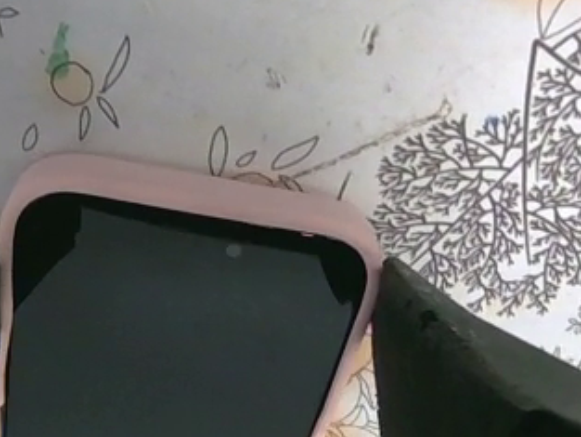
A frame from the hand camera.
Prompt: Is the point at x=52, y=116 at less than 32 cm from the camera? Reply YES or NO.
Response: YES

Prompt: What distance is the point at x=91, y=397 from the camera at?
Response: 15.7 cm

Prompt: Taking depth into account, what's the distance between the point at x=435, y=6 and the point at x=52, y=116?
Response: 7.2 cm

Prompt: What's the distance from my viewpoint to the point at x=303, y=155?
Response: 14.2 cm

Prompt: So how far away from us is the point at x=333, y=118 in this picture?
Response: 13.8 cm

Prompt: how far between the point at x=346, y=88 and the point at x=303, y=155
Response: 1.6 cm

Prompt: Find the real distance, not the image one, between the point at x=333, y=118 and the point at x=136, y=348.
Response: 6.2 cm

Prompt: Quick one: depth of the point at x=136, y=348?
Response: 15.0 cm

